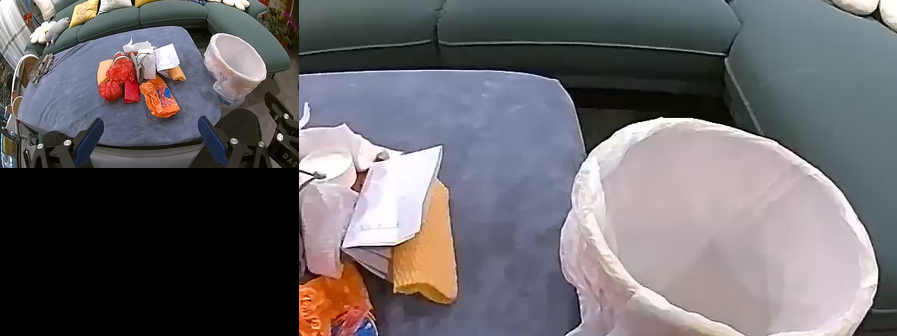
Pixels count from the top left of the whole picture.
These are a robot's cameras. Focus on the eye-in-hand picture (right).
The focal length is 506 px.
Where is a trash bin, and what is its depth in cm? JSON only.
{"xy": [719, 280], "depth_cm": 55.0}
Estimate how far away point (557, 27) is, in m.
1.043
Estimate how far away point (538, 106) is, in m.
0.614
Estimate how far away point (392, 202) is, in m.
0.381
